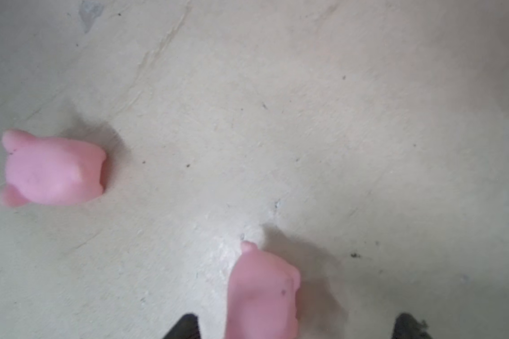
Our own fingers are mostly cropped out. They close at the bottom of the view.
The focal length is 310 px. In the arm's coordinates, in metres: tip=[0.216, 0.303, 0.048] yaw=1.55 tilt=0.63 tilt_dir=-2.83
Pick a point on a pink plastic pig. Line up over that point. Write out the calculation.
Pink plastic pig: at (54, 167)
Going straight down, the gripper lands at: (312, 300)
Gap right in the picture ≈ -0.111 m
Gap up in the picture ≈ 0.053 m
Picture right, in the arm's axes = (cos(yaw), sin(yaw)) = (cos(1.55), sin(1.55)) = (0.021, 1.000)
Picture up, in the arm's axes = (-sin(yaw), cos(yaw)) = (-1.000, 0.021)
Move = gap right · picture right + gap up · picture up = -0.111 · (0.021, 1.000) + 0.053 · (-1.000, 0.021) = (-0.055, -0.110) m
Goal = tip + move = (0.216, 0.303) + (-0.055, -0.110) = (0.161, 0.193) m
Length of the move = √((-0.055)² + (-0.110)²) = 0.123 m
Lined up before moving (within 0.02 m)? 0.123 ≥ 0.02, so no
